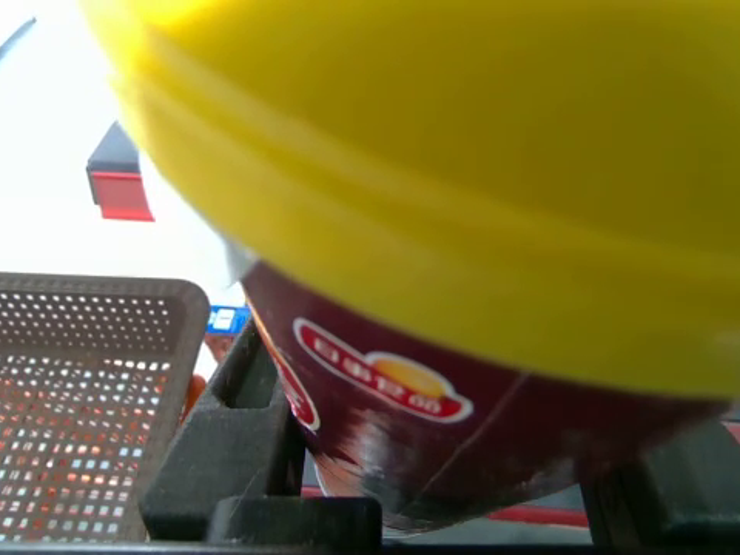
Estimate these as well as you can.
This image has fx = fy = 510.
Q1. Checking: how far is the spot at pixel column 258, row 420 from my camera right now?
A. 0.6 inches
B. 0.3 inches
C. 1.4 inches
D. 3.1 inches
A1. D

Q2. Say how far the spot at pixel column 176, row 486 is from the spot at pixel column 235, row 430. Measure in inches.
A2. 0.4 inches.

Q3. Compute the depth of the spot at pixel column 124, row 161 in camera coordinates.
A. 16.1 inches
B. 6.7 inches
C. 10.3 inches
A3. A

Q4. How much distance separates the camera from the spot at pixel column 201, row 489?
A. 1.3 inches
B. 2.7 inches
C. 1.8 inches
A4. B

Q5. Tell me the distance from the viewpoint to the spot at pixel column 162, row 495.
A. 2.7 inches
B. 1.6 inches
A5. A

